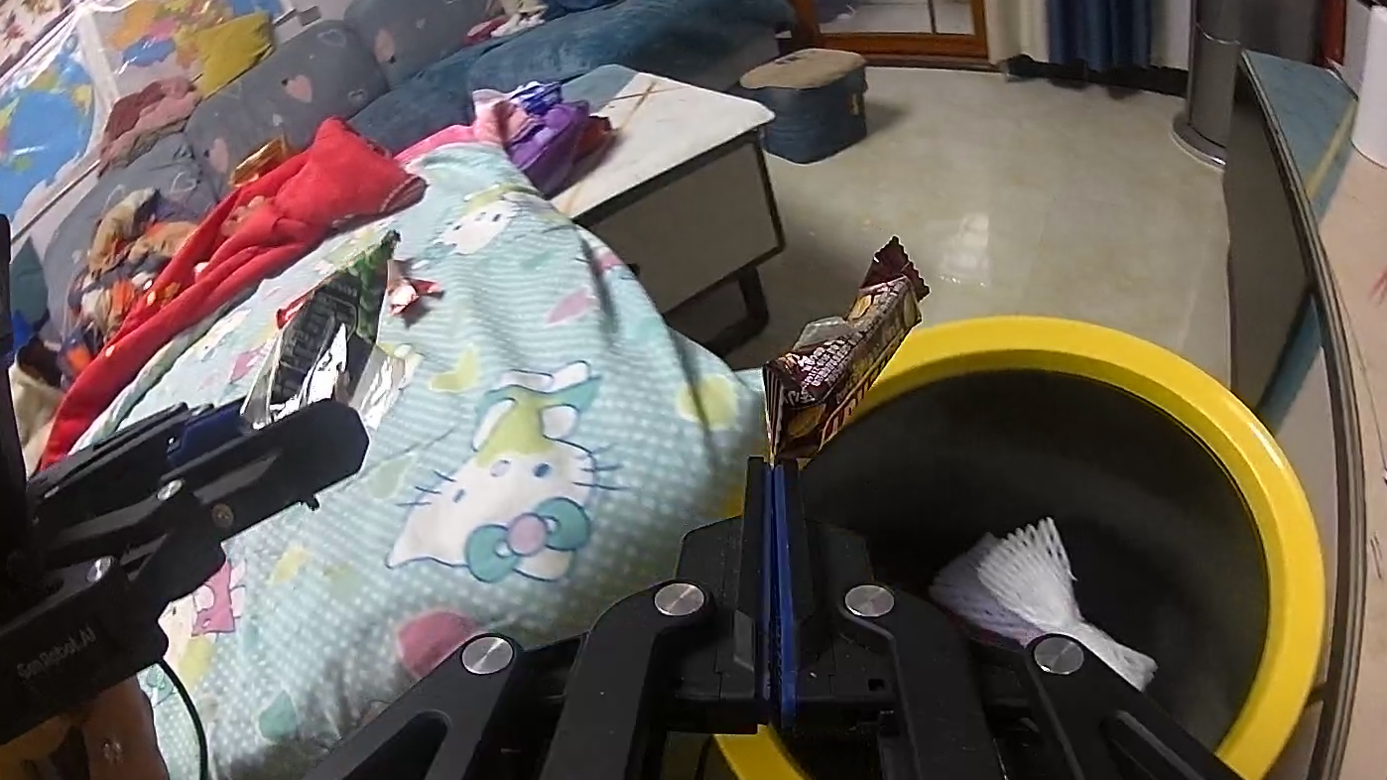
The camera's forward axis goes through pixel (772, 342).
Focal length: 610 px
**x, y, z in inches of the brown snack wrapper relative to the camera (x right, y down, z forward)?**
(0.7, 0.3, 5.4)

